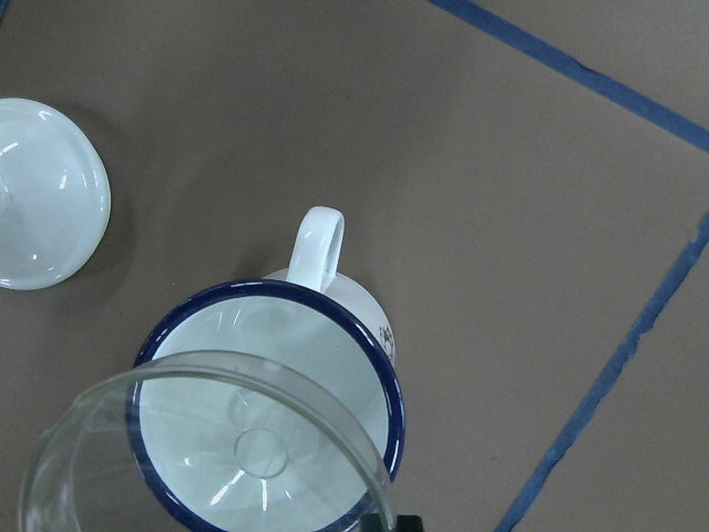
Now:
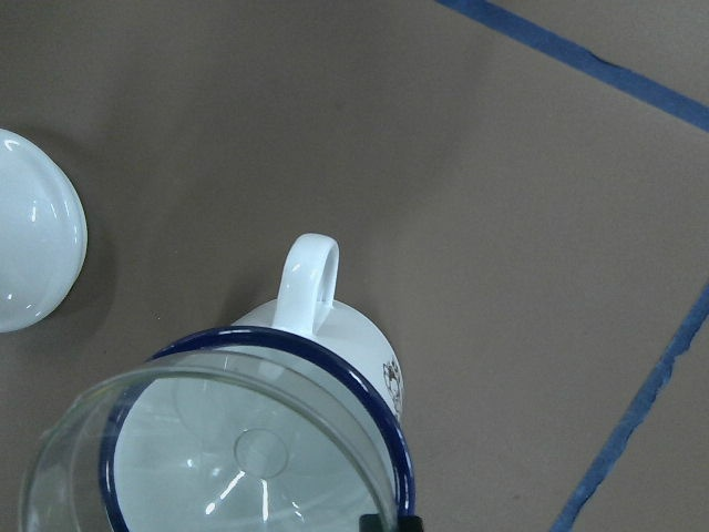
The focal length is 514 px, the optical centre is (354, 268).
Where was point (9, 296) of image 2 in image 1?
[34, 256]
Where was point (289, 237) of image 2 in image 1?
[298, 214]
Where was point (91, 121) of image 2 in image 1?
[119, 99]
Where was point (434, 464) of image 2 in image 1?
[420, 426]
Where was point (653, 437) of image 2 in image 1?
[617, 407]
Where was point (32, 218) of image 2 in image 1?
[61, 186]
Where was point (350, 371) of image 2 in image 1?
[357, 325]
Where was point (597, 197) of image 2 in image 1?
[576, 189]
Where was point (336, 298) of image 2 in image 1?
[338, 270]
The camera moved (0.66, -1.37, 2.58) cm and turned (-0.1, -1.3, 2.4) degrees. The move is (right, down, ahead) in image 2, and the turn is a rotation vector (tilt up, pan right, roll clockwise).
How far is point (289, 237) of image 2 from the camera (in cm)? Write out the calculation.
In image 1: (298, 214)
Lens distortion: small
Corrected for the turn = (298, 214) rotated by (0.1, 1.3, -2.4) degrees = (308, 215)
Shift in y = 215 - 237 = -22 px
Pixels from centre = 215 - 268 = -53 px
Depth = (focal length * move down - pixels from centre * move ahead) / shift = (514 * (-1.37) - (-53) * 2.58) / (-22) = (-704.18 - (-136.74)) / (-22) = -567.44 / (-22) = 25.8 cm
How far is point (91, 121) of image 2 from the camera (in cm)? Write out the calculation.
In image 1: (119, 99)
Lens distortion: small
Corrected for the turn = (119, 99) rotated by (0.1, 1.3, -2.4) degrees = (126, 109)
Shift in x = 126 - 91 = 35 px
Pixels from centre = 126 - 354 = -228 px
Depth = (focal length * move right - pixels from centre * move ahead) / shift = (514 * 0.66 - (-228) * 2.58) / 35 = (339.24 - (-588.24)) / 35 = 927.48 / 35 = 26.5 cm
